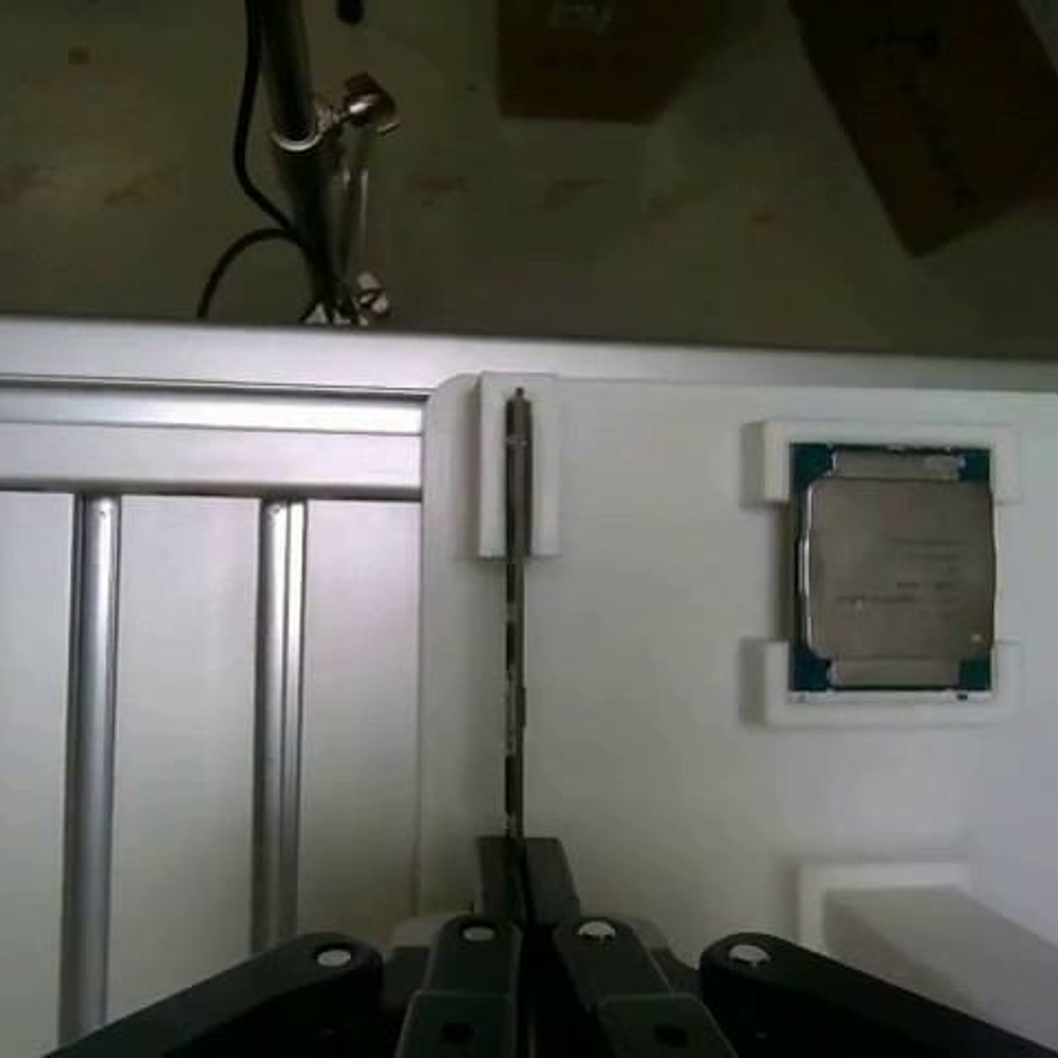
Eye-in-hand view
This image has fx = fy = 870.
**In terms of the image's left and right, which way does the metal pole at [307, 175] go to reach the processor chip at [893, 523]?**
Right.

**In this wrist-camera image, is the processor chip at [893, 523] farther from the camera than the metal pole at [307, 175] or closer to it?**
Closer.

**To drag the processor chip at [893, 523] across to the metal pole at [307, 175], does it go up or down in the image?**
Up.

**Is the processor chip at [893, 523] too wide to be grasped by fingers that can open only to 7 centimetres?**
No.

